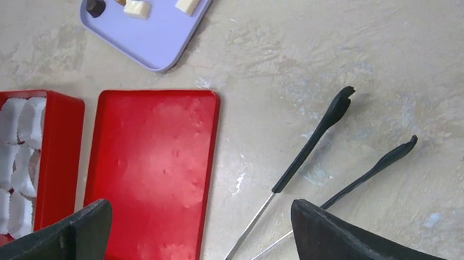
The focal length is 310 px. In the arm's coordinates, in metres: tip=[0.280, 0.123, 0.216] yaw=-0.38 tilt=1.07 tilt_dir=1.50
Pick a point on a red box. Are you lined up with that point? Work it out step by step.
Red box: at (64, 110)
Going straight down, the gripper lands at: (297, 202)
Error right in the picture: about -0.322 m
Error up in the picture: about 0.136 m
Picture right, in the arm's axes = (cos(yaw), sin(yaw)) = (cos(-0.38), sin(-0.38)) = (0.929, -0.371)
Picture up, in the arm's axes = (-sin(yaw), cos(yaw)) = (0.371, 0.929)
Move = error right * picture right + error up * picture up = -0.322 * (0.929, -0.371) + 0.136 * (0.371, 0.929) = (-0.249, 0.246) m
New position = tip + move = (0.280, 0.123) + (-0.249, 0.246) = (0.031, 0.369) m
Length of the move = sqrt((-0.249)^2 + 0.246^2) = 0.350 m
Lined up (within 0.02 m)? 0.350 >= 0.02, so no
